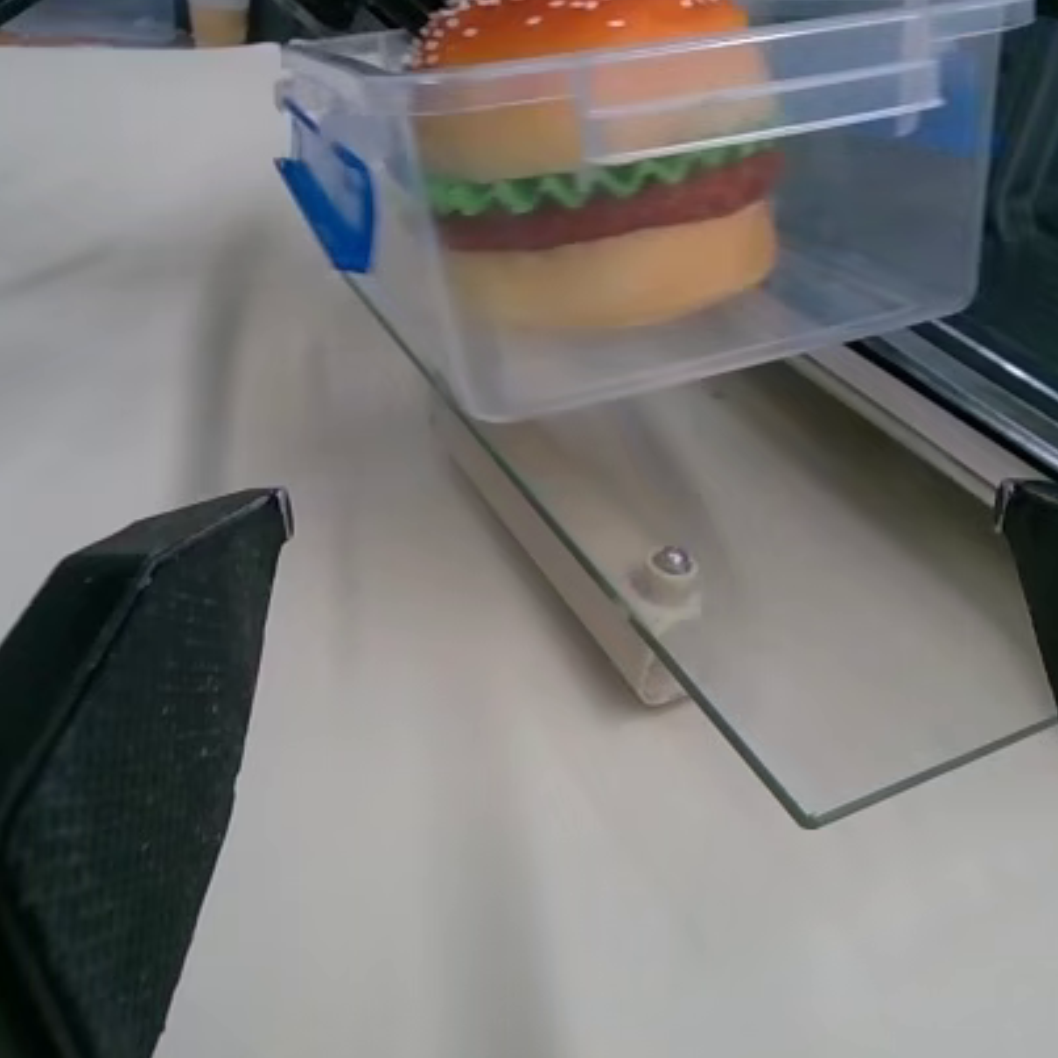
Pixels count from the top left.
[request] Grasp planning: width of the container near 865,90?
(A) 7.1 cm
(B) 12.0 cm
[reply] (A) 7.1 cm
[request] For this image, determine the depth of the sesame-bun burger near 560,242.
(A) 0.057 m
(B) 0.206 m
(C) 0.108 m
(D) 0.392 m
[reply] (B) 0.206 m
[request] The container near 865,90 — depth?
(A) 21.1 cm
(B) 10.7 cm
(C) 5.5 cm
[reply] (A) 21.1 cm
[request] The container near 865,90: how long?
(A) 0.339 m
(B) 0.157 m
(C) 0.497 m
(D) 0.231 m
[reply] (B) 0.157 m
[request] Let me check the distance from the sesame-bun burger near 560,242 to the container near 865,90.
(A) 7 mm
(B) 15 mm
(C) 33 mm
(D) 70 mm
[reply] (D) 70 mm
